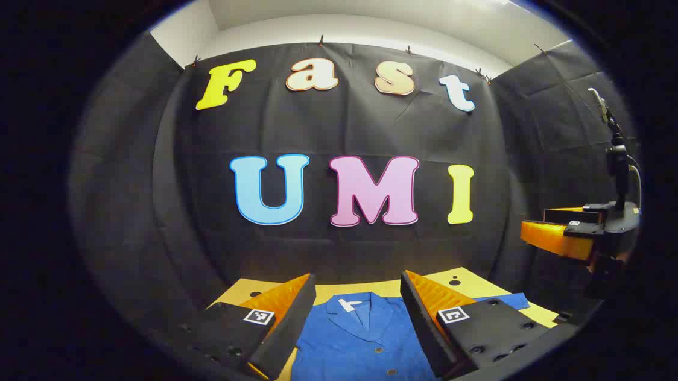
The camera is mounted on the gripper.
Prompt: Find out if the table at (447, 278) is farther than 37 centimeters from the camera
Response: yes

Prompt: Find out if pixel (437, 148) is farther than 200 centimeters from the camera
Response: no

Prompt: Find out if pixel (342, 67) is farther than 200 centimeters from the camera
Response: no

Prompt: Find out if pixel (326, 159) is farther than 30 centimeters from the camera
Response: yes

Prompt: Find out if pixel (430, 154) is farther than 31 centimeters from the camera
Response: yes

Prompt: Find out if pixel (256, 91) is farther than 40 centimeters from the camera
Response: yes

